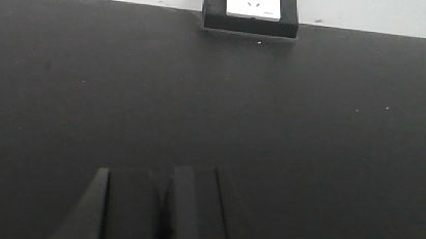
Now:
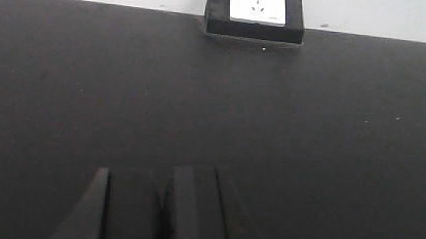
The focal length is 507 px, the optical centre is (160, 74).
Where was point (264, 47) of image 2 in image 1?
[260, 41]
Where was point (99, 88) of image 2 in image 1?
[100, 79]
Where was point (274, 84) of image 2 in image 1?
[269, 76]
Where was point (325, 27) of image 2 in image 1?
[319, 22]
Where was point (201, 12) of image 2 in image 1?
[199, 8]
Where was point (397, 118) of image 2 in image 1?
[387, 108]
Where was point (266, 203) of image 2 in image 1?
[259, 185]
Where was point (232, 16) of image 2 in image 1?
[229, 11]
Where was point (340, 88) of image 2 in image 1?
[333, 80]
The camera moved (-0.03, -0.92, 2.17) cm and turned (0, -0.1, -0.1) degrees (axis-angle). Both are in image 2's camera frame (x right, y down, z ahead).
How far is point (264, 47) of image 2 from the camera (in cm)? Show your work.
Same point in image 1: (260, 41)
Lens distortion: small
Corrected for the turn = (260, 41) rotated by (0, 0.1, 0.1) degrees = (261, 41)
Parallax in y = 41 - 47 = -6 px, too small to triangulate
Estimated depth ≈ 74.6 cm
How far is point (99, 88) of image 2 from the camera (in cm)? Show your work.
Same point in image 1: (100, 79)
Lens distortion: small
Corrected for the turn = (100, 79) rotated by (0, 0.1, 0.1) degrees = (101, 79)
Parallax in y = 79 - 88 = -9 px, too small to triangulate
Estimated depth ≈ 56.1 cm
